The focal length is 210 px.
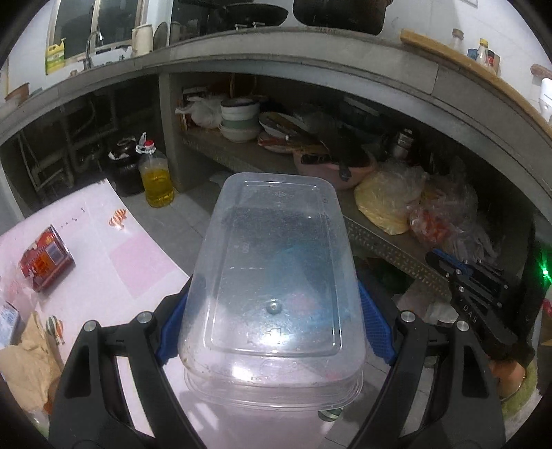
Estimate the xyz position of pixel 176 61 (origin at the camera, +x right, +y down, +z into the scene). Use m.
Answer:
(-0.352, -0.549, 0.514)

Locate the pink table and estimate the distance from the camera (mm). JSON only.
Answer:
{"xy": [131, 263], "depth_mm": 230}

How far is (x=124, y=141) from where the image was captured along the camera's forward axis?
904 millimetres

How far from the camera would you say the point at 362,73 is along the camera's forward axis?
0.26m

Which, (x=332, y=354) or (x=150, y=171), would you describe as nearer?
(x=332, y=354)

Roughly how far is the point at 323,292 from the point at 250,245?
0.143 feet

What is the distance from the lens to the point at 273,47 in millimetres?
316

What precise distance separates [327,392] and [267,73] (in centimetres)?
53.8

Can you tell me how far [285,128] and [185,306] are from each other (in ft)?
1.91

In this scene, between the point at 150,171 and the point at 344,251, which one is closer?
the point at 344,251

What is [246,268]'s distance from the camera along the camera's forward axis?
0.10m

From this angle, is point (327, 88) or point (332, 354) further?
point (327, 88)

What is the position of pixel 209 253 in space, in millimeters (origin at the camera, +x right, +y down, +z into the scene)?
(-35, 17, 103)

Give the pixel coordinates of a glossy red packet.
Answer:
(47, 259)

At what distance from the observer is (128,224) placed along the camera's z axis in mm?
278

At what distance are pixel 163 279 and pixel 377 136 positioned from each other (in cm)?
80.6

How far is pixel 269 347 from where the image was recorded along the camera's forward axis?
7.3cm

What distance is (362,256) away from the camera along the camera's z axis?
0.75m

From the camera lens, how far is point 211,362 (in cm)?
6.7
